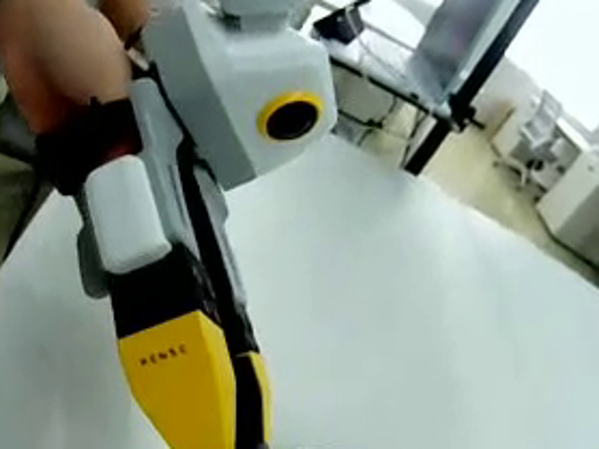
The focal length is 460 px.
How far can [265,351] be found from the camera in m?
0.330

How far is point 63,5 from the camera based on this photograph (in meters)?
0.165

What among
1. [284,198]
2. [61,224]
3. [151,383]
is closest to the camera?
[151,383]

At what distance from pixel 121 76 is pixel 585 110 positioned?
5582 millimetres

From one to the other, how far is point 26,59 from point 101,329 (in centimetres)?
18.1

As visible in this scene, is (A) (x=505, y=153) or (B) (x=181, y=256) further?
(A) (x=505, y=153)

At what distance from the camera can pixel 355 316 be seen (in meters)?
0.408

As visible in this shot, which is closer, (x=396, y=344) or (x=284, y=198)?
(x=396, y=344)

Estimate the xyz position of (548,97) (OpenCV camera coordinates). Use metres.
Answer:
(2.634, -1.370, 4.168)

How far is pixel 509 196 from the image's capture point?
3.846 meters

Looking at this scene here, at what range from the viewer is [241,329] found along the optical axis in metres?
0.162

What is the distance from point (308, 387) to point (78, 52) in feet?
0.884

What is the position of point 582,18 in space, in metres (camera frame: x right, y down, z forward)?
(3.076, -2.263, 3.849)

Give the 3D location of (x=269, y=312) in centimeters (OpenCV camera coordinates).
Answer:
(-2.4, 7.1, 36.1)

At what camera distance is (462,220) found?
0.706m

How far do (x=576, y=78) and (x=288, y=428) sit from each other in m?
5.362

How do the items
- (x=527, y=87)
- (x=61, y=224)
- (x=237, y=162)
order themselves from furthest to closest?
1. (x=527, y=87)
2. (x=61, y=224)
3. (x=237, y=162)

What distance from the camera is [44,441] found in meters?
0.202

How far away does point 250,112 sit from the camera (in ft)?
0.564

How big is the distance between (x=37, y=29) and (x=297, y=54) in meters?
0.113

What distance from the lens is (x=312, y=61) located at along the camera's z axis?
169 millimetres

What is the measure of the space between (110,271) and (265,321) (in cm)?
23.7

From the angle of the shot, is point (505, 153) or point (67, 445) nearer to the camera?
point (67, 445)
